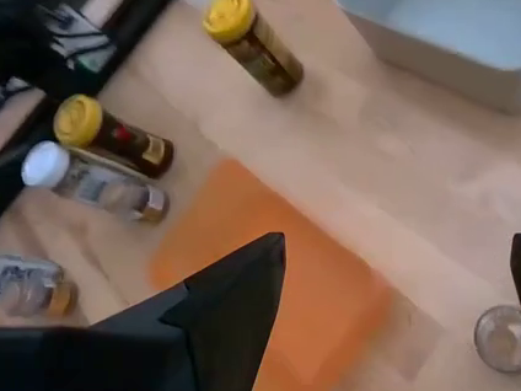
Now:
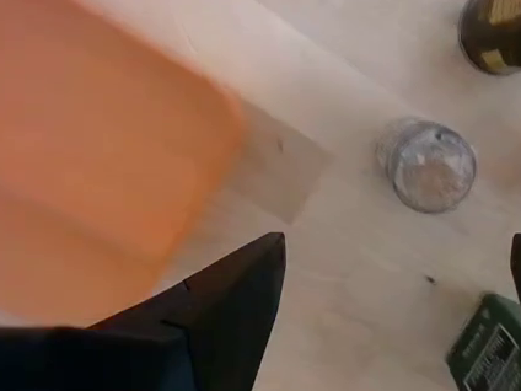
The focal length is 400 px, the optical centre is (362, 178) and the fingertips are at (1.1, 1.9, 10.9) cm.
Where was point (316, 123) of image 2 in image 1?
[433, 305]
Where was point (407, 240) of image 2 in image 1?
out of view
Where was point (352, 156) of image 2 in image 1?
[460, 333]
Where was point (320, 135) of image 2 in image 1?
[435, 313]
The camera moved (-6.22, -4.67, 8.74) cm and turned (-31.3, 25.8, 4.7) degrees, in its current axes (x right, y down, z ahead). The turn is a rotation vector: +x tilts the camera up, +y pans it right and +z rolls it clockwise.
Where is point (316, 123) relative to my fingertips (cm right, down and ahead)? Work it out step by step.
Same point in image 1: (433, 305)
Lens distortion: small
Without the rotation = (433, 305) rotated by (31.3, -25.8, -4.7) degrees = (246, 79)
Disparity in x = 246 - 316 = -70 px
Pixels from centre = 246 - 362 = -116 px
Depth = (focal length · move right - pixels from centre · move ahead) / disparity = (400 · (-6.22) - (-116) · 8.74) / (-70) = (-2488 - (-1013.84)) / (-70) = -1474.16 / (-70) = 21.1 cm
Right of the camera = (x - centre x) · depth / focal length = (316 - 362) · 21.1 / 400 = -2.4 cm
Down from the camera = (y - centre y) · depth / focal length = (123 - 178) · 21.1 / 400 = -2.9 cm
Offset = (right, down, depth) - fingertips = (-2.4, -2.9, 21.1) - (1.1, 1.9, 10.9) = (-3.5, -4.8, 10.2) cm
Is that point where the fingertips would close? no
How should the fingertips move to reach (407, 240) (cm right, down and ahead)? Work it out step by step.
Same point in image 1: out of view, so can't triangulate
Estimated depth ≈ 23.9 cm
Right of the camera = (x - centre x) · depth / focal length = (407 - 362) · 23.9 / 400 = 2.7 cm
Down from the camera = (y - centre y) · depth / focal length = (240 - 178) · 23.9 / 400 = 3.7 cm
Offset = (right, down, depth) - fingertips = (2.7, 3.7, 23.9) - (1.1, 1.9, 10.9) = (1.6, 1.8, 13.0) cm
Is that point where the fingertips would close? no
